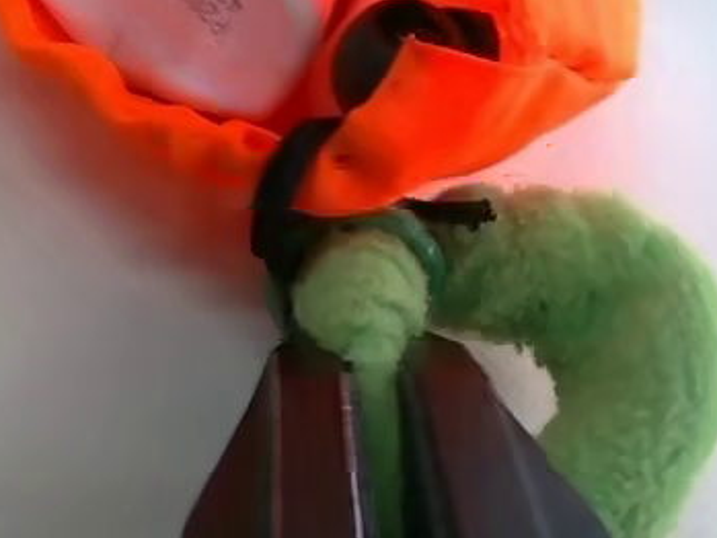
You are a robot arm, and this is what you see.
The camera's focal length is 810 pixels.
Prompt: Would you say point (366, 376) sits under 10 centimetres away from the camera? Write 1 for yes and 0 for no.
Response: 1

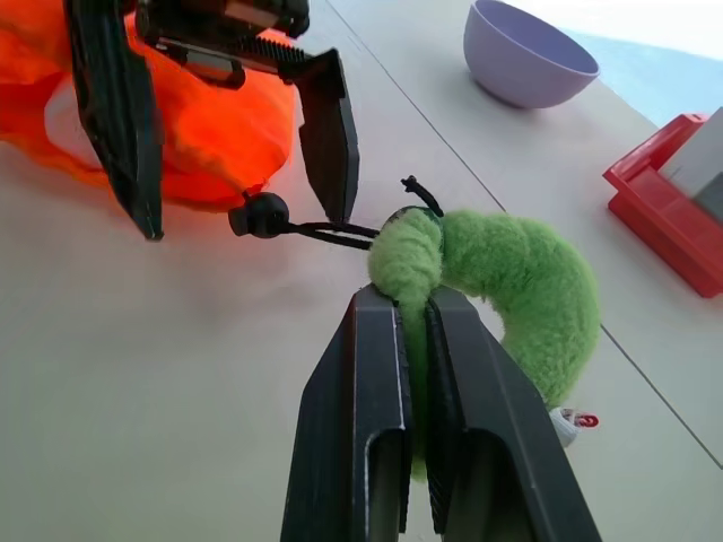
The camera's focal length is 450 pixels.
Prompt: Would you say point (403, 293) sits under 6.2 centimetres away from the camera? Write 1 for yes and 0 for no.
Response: 0

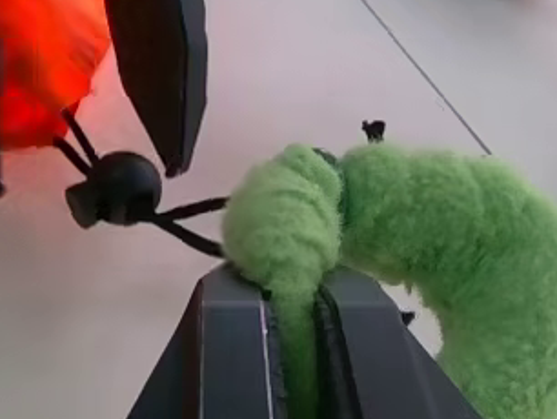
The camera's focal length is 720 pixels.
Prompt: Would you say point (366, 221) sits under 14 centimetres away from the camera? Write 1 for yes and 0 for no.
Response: 1

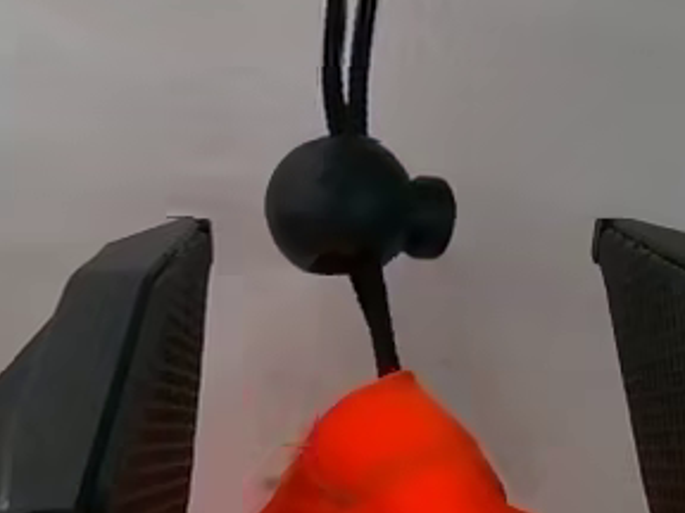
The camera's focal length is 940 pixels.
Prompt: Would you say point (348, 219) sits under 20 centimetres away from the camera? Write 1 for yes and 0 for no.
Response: 1

